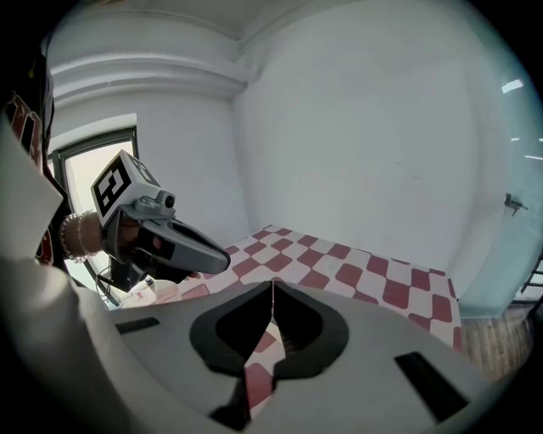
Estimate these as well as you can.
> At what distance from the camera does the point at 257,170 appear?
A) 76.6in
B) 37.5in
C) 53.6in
C) 53.6in
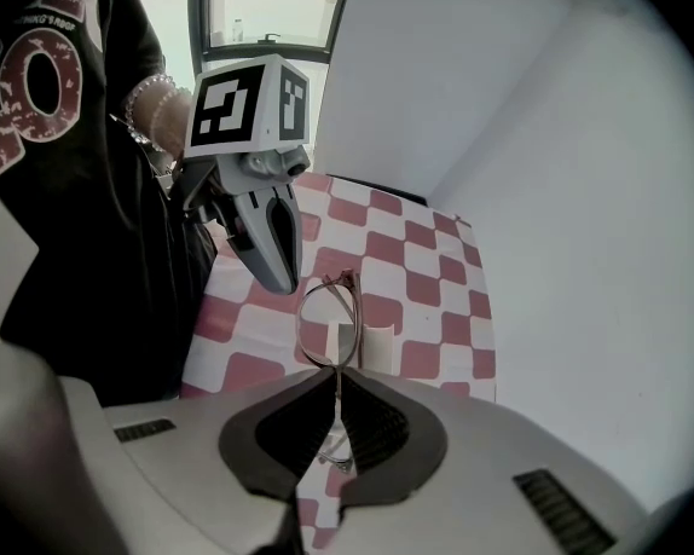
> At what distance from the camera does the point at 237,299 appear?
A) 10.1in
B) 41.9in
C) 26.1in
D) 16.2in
A) 10.1in
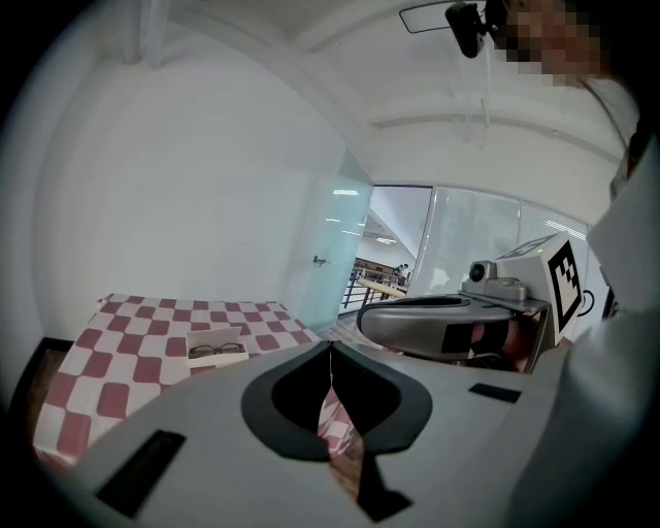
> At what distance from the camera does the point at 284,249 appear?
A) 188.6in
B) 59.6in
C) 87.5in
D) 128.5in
B) 59.6in
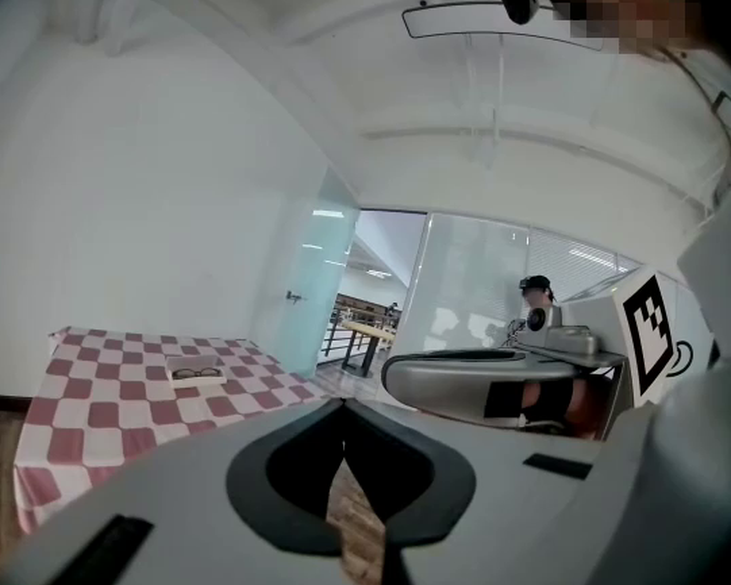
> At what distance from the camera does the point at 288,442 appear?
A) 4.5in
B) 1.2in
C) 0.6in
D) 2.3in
D) 2.3in
